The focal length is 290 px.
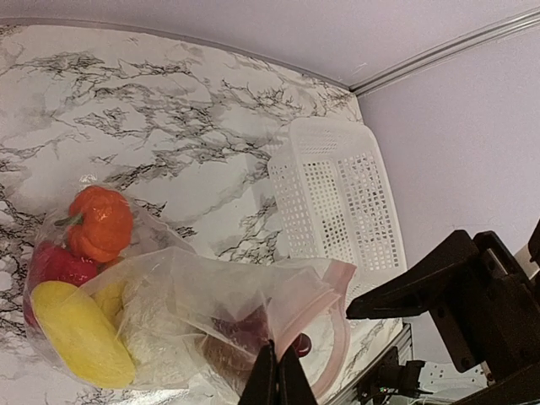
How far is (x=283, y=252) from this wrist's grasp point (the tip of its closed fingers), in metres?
0.377

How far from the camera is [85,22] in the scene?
297mm

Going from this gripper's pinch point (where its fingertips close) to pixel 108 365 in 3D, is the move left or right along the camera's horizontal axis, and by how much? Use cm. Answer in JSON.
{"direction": "left", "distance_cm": 14.2}

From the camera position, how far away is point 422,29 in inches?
20.02

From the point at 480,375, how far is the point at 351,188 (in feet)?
1.500

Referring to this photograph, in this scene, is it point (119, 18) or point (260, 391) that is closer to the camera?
point (260, 391)

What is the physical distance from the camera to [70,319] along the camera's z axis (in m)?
0.174

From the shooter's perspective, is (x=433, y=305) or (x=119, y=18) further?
(x=119, y=18)

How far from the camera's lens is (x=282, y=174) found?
430 millimetres

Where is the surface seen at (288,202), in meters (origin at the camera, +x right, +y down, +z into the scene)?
(0.021, -0.008, 0.430)

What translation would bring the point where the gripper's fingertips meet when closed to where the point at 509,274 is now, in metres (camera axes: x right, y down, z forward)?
(0.129, -0.016, 0.026)

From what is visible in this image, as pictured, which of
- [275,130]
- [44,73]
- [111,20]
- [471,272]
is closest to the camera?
[471,272]

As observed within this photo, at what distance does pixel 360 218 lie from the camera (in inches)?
23.17

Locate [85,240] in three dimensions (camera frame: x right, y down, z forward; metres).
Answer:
(-0.177, 0.030, 0.225)

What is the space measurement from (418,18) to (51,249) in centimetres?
73.9

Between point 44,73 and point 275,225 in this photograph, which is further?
point 275,225

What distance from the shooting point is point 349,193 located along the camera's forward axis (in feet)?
1.958

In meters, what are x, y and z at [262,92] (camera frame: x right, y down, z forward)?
(-0.024, -0.219, 0.511)

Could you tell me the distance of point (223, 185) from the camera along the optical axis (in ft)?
1.365

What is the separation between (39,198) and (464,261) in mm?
385

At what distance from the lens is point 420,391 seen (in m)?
0.460

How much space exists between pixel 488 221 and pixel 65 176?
0.837 metres

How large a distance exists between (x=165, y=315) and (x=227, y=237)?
187mm

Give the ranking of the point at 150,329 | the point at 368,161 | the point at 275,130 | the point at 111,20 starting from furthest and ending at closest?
the point at 368,161 > the point at 275,130 > the point at 111,20 > the point at 150,329

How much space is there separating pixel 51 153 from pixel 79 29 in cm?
20.0

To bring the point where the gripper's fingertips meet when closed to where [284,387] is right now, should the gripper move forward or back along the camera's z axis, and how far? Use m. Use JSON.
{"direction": "back", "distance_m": 0.027}

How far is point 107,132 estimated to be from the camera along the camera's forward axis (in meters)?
0.310
